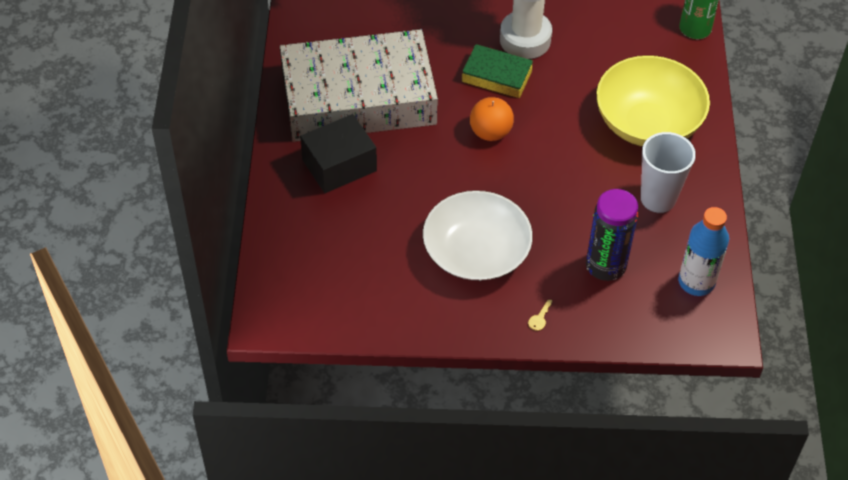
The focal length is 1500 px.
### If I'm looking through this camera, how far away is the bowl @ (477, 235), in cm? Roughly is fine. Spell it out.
two hundred twenty-one centimetres

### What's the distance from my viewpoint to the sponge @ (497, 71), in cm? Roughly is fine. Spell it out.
two hundred thirty-seven centimetres

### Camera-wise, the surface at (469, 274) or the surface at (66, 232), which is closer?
the surface at (469, 274)

